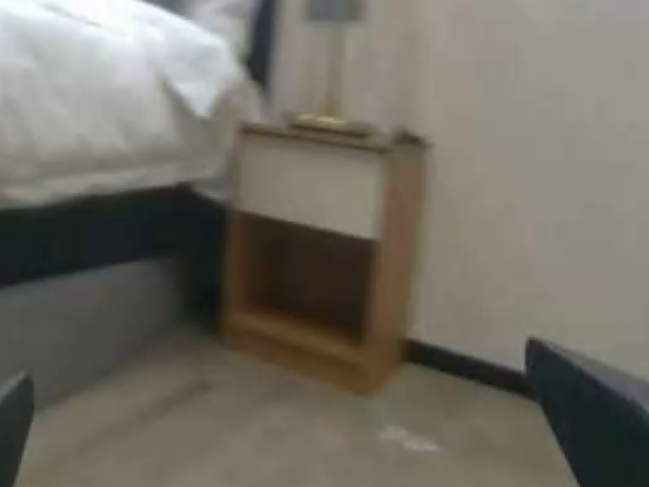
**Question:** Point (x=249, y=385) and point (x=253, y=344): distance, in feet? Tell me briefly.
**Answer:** I get 0.6 feet.

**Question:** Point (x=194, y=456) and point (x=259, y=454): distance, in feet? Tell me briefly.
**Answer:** I get 0.4 feet.

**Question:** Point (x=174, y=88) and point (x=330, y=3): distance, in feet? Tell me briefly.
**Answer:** I get 2.1 feet.

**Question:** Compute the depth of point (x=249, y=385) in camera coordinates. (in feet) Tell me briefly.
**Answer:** Depth: 4.6 feet.

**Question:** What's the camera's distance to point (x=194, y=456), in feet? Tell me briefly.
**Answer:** Roughly 3.5 feet.

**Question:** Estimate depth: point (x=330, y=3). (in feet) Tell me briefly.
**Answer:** Around 5.8 feet.

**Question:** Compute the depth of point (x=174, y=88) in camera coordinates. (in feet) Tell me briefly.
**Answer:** Point (x=174, y=88) sits about 4.2 feet away.

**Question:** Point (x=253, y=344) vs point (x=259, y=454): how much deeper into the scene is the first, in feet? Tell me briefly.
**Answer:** Looks like 1.5 feet.

